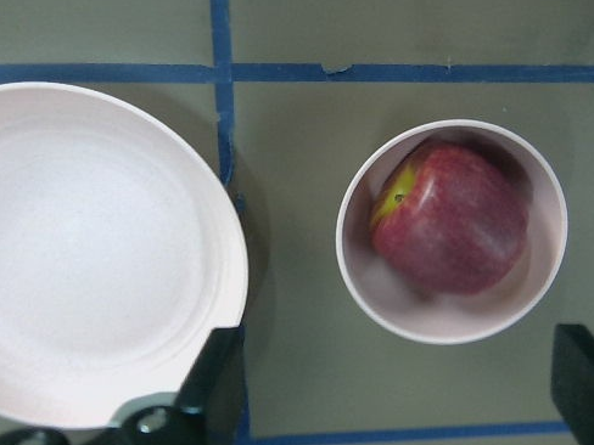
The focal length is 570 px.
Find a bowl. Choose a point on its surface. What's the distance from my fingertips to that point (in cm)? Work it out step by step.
Where the fingertips would meet: pixel (396, 346), depth ≈ 15.9 cm
Bowl: pixel (431, 319), depth ≈ 31.5 cm
Ahead = object depth - fingertip depth = 31.5 - 15.9 = 15.6 cm
Right of the fingertips ≈ 3.1 cm
Down from the fingertips ≈ 2.3 cm
Total distance = √(ahead² + right² + down²) = √(15.6² + 3.1² + 2.3²) = 16.1 cm
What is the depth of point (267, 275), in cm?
34.2
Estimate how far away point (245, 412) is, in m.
0.364
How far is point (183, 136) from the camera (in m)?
0.318
